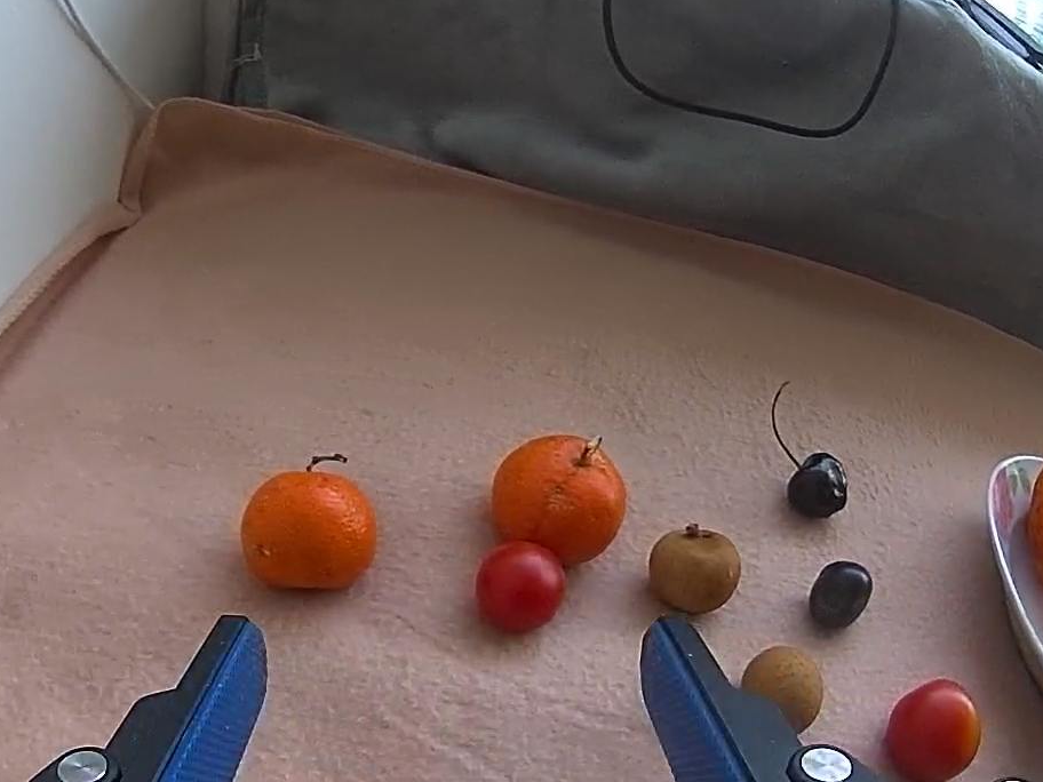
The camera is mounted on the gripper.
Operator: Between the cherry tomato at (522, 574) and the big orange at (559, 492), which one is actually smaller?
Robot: the cherry tomato
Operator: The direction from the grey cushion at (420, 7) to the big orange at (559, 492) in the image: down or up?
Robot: down
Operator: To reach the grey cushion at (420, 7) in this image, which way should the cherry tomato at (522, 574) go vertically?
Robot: up
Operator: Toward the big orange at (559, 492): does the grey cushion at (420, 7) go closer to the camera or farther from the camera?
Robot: closer
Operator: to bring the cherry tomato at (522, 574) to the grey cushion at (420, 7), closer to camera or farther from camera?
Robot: farther
